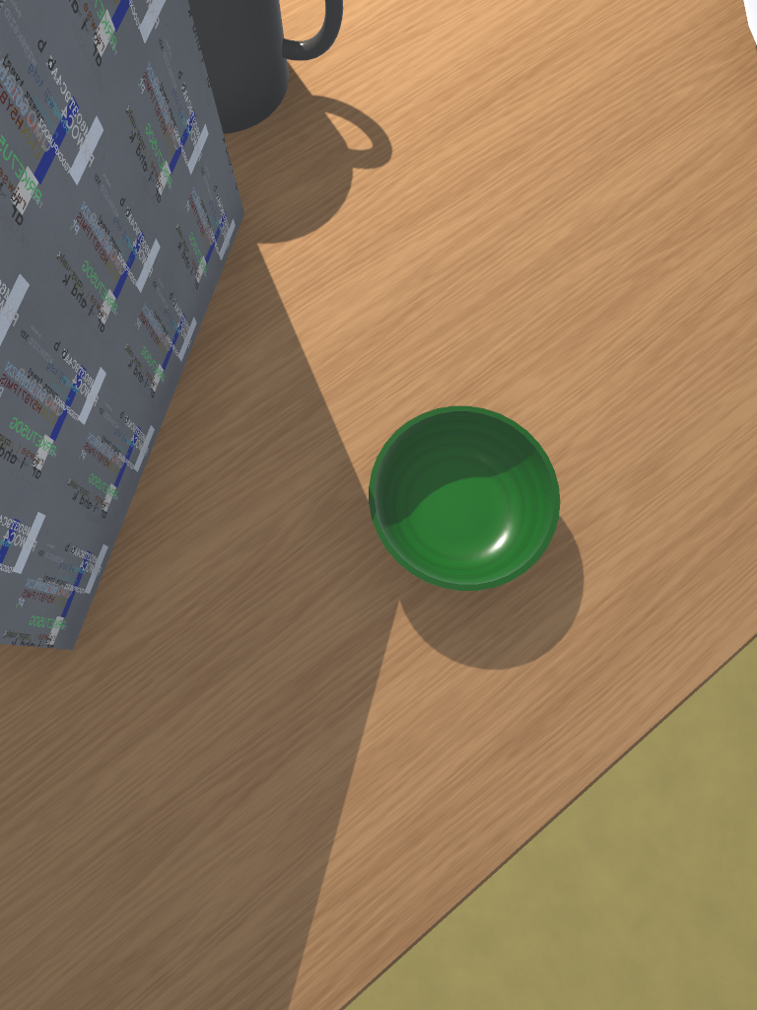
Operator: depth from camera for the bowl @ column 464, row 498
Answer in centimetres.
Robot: Approx. 33.8 cm.
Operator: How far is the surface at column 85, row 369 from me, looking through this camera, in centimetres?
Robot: Approx. 26.1 cm.
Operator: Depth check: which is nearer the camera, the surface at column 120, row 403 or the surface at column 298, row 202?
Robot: The surface at column 120, row 403.
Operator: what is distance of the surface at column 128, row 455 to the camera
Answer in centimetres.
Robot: Approx. 32.0 cm.
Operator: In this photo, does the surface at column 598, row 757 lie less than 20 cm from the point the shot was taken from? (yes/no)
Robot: No.
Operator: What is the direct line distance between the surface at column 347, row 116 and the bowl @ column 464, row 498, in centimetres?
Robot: Approx. 25.7 cm.
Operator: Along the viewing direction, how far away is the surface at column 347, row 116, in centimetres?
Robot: Approx. 40.4 cm.
